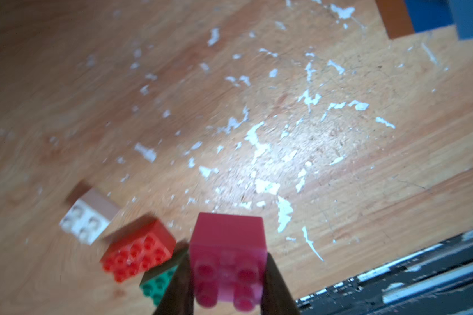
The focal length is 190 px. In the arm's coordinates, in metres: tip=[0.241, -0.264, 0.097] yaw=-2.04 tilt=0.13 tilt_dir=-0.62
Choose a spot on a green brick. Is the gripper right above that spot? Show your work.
Green brick: pixel (158, 283)
Where the gripper would land: (224, 262)
Gap right in the image ≈ -0.064 m
Gap up in the image ≈ -0.095 m
Image right, in the arm's axes = (cos(yaw), sin(yaw)) = (cos(-2.04), sin(-2.04)) = (-0.452, -0.892)
Image up, in the arm's axes = (-sin(yaw), cos(yaw)) = (0.892, -0.452)
Move = gap right * image right + gap up * image up = -0.064 * (-0.452, -0.892) + (-0.095) * (0.892, -0.452) = (-0.056, 0.100) m
Target = tip + move = (0.241, -0.264) + (-0.056, 0.100) = (0.185, -0.164) m
Length of the move = sqrt((-0.056)^2 + 0.100^2) = 0.115 m
Lined up (within 0.02 m)? 0.115 >= 0.02, so no
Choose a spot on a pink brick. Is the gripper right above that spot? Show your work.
Pink brick: pixel (227, 256)
Where the gripper would land: (224, 262)
Gap right in the image ≈ 0.002 m
Gap up in the image ≈ 0.014 m
Image right, in the arm's axes = (cos(yaw), sin(yaw)) = (cos(-2.04), sin(-2.04)) = (-0.452, -0.892)
Image up, in the arm's axes = (-sin(yaw), cos(yaw)) = (0.892, -0.452)
Move = gap right * image right + gap up * image up = 0.002 * (-0.452, -0.892) + 0.014 * (0.892, -0.452) = (0.012, -0.008) m
Target = tip + move = (0.241, -0.264) + (0.012, -0.008) = (0.253, -0.272) m
Length of the move = sqrt(0.012^2 + (-0.008)^2) = 0.014 m
Lined up (within 0.02 m)? 0.014 < 0.02, so yes
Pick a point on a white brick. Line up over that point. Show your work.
White brick: pixel (85, 220)
Where the gripper would land: (224, 262)
Gap right in the image ≈ -0.117 m
Gap up in the image ≈ -0.023 m, after correcting for the viewing angle (in raw pixels, the point is above the landing spot)
Image right, in the arm's axes = (cos(yaw), sin(yaw)) = (cos(-2.04), sin(-2.04)) = (-0.452, -0.892)
Image up, in the arm's axes = (-sin(yaw), cos(yaw)) = (0.892, -0.452)
Move = gap right * image right + gap up * image up = -0.117 * (-0.452, -0.892) + (-0.023) * (0.892, -0.452) = (0.032, 0.115) m
Target = tip + move = (0.241, -0.264) + (0.032, 0.115) = (0.273, -0.149) m
Length of the move = sqrt(0.032^2 + 0.115^2) = 0.119 m
Lined up before the move (within 0.02 m)? 0.119 >= 0.02, so no
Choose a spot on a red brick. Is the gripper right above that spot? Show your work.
Red brick: pixel (138, 251)
Where the gripper would land: (224, 262)
Gap right in the image ≈ -0.077 m
Gap up in the image ≈ -0.056 m, after correcting for the viewing angle (in raw pixels, the point is above the landing spot)
Image right, in the arm's axes = (cos(yaw), sin(yaw)) = (cos(-2.04), sin(-2.04)) = (-0.452, -0.892)
Image up, in the arm's axes = (-sin(yaw), cos(yaw)) = (0.892, -0.452)
Move = gap right * image right + gap up * image up = -0.077 * (-0.452, -0.892) + (-0.056) * (0.892, -0.452) = (-0.015, 0.094) m
Target = tip + move = (0.241, -0.264) + (-0.015, 0.094) = (0.226, -0.170) m
Length of the move = sqrt((-0.015)^2 + 0.094^2) = 0.095 m
Lined up (within 0.02 m)? 0.095 >= 0.02, so no
